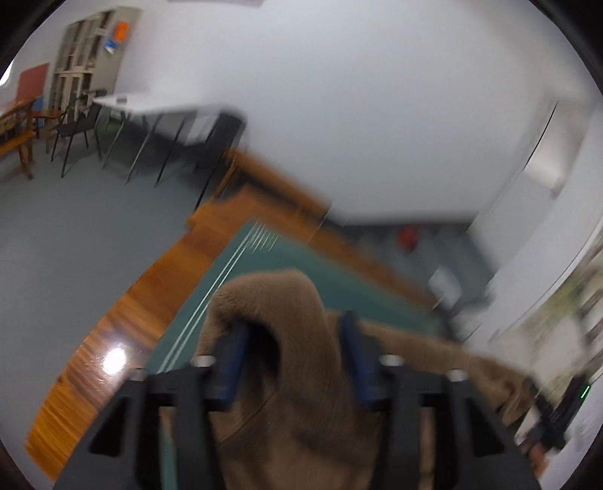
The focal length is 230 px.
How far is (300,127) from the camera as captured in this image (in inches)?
68.27

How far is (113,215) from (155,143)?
110.0cm

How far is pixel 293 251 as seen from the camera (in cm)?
65.0

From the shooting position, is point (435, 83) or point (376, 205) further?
point (376, 205)

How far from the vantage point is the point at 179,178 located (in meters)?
1.932

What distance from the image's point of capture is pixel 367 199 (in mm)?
2024

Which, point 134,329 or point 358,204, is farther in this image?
point 358,204

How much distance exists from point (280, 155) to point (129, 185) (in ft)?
4.561

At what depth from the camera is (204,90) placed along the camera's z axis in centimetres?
162.3

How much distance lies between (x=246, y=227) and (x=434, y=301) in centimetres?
79.2

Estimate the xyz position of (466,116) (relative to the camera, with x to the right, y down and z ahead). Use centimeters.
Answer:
(145.2, -120.2, 129.5)

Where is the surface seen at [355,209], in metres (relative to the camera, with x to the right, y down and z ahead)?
(0.559, -0.453, 2.104)

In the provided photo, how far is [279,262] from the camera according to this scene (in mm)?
594

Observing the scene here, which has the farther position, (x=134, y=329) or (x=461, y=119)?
(x=461, y=119)

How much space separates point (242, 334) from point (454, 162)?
2267 millimetres

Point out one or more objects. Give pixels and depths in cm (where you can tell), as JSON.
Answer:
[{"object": "green mat", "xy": [301, 264], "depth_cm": 62.5}, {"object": "brown fleece garment", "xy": [286, 302]}, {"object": "wooden bench", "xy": [18, 128]}, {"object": "white folding table", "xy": [158, 107], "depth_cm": 130.9}, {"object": "wooden tabletop", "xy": [124, 320], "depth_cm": 30.9}]

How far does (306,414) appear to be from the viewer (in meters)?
0.094

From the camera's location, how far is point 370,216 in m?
2.121
